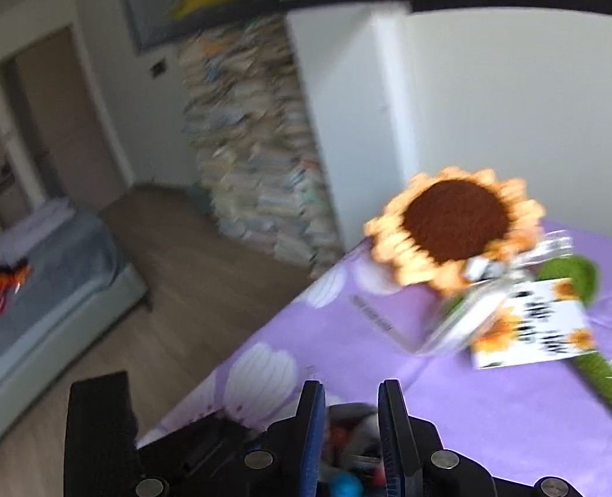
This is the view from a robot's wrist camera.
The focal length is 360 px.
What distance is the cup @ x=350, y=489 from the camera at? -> 4.5 inches.
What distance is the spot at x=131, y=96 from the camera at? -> 100.4 inches.
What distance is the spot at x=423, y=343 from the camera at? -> 12.6 inches.
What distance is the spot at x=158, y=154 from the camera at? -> 107.0 inches.
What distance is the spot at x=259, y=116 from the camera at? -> 44.0 inches.
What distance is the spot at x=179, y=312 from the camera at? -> 54.7 inches.
